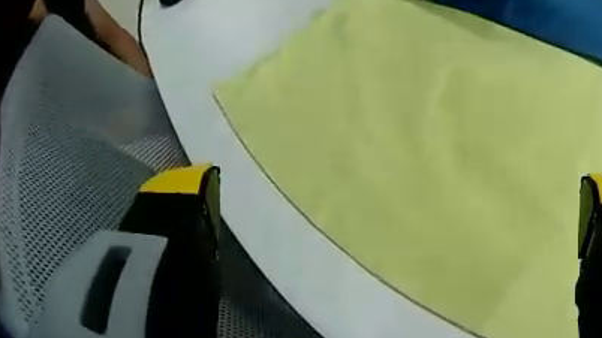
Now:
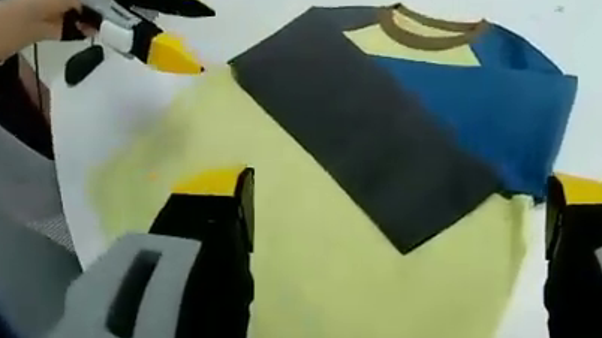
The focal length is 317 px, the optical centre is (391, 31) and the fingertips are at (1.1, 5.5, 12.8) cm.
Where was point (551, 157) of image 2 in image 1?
out of view
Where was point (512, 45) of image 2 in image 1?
out of view
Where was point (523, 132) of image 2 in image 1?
out of view
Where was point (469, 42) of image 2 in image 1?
out of view
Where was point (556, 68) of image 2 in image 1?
out of view
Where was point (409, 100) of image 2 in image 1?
[553, 9]
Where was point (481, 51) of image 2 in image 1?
out of view
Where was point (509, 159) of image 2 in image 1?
out of view
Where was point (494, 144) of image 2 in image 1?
out of view
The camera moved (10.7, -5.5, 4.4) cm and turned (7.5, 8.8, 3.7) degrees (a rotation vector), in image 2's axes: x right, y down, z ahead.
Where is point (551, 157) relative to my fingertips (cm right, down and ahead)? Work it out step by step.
Match in image 1: out of view, so can't triangulate
Depth by eye ≈ 20.5 cm
Right of the camera ≈ 12.2 cm
Down from the camera ≈ 9.6 cm
Offset = (right, down, depth) - fingertips = (12.2, 9.6, 20.5) - (1.1, 5.5, 12.8) = (11.1, 4.1, 7.7) cm
Is that point where the fingertips would close? no
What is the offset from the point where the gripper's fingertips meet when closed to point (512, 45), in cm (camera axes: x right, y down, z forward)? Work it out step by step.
Match in image 1: out of view, so can't triangulate
Depth by eye ≈ 32.2 cm
Right of the camera ≈ 13.1 cm
Down from the camera ≈ 1.5 cm
Offset = (right, down, depth) - fingertips = (13.1, 1.5, 32.2) - (1.1, 5.5, 12.8) = (12.0, -4.0, 19.4) cm
Is that point where the fingertips would close? no
